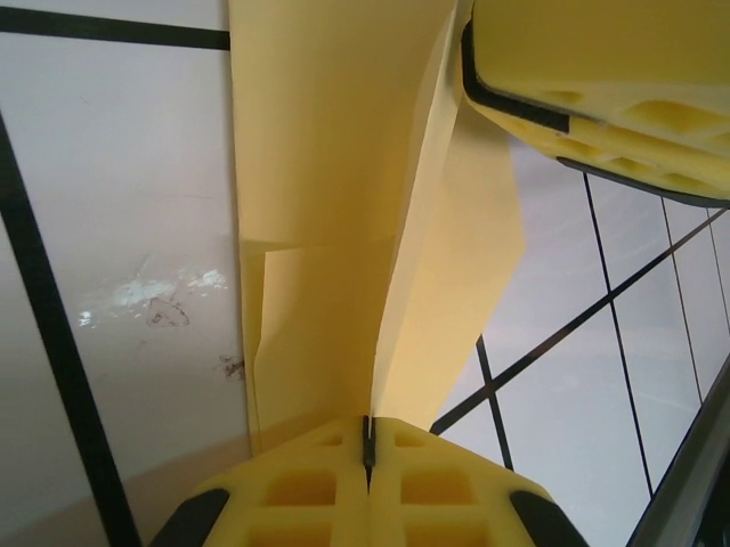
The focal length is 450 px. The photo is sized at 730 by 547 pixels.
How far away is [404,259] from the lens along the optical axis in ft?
0.374

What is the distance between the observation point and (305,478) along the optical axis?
7.1cm

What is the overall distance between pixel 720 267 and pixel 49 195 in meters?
0.421

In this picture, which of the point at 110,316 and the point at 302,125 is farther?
the point at 302,125

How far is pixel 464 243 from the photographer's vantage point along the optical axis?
0.135 m

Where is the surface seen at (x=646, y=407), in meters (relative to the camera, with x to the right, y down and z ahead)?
(0.138, 0.064, 0.217)

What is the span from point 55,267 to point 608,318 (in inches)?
8.00

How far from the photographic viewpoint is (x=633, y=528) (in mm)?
194

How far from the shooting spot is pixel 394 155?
0.378ft

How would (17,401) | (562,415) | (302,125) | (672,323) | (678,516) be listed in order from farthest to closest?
1. (672,323)
2. (678,516)
3. (562,415)
4. (302,125)
5. (17,401)

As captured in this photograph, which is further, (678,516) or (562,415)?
(678,516)

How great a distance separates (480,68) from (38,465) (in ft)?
0.295

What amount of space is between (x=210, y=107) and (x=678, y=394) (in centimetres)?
27.9

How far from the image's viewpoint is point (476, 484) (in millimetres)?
65

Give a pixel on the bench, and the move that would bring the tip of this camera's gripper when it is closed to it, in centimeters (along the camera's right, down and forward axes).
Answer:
(126, 171), offset (-4.2, -5.2, -1.7)

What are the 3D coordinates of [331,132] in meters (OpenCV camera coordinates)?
(-0.007, -0.033, 0.104)

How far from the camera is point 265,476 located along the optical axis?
6.8 cm

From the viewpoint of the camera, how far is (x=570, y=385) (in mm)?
171
